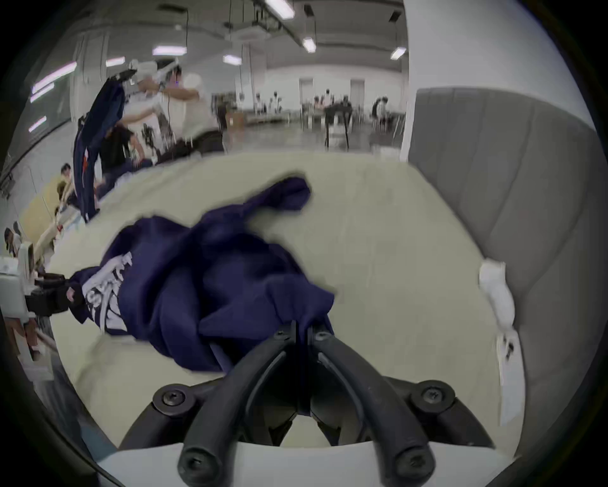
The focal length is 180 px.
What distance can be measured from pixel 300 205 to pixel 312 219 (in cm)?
5.4

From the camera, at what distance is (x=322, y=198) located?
1.383ft

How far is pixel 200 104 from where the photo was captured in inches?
34.31

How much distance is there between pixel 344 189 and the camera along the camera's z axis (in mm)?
456

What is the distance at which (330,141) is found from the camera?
8.446ft

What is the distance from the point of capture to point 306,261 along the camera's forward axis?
0.912ft

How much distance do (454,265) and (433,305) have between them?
115mm

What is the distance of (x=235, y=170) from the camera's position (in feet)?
2.018

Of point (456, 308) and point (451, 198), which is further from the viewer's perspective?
point (451, 198)

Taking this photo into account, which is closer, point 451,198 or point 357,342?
point 357,342

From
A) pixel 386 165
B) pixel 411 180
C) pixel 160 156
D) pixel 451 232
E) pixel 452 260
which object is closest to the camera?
pixel 452 260

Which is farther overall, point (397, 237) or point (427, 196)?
point (427, 196)

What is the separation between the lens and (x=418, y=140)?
22.69 inches

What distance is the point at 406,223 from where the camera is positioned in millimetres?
347

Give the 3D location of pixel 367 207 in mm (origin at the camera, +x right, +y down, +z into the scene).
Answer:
(145, -83, 390)

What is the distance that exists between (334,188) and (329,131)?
2.637 metres

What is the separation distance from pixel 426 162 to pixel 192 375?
0.846 meters

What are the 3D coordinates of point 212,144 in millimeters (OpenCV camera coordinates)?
(-628, -679, 1011)

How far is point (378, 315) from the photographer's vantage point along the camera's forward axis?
20.7 cm

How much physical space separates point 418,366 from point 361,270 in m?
0.158

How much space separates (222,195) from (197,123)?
1.018m

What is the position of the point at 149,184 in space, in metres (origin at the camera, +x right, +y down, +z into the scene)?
(-0.768, -0.294, 0.645)

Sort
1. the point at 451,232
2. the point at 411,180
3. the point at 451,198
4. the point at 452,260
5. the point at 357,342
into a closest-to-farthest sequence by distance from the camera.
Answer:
the point at 357,342
the point at 452,260
the point at 451,232
the point at 451,198
the point at 411,180
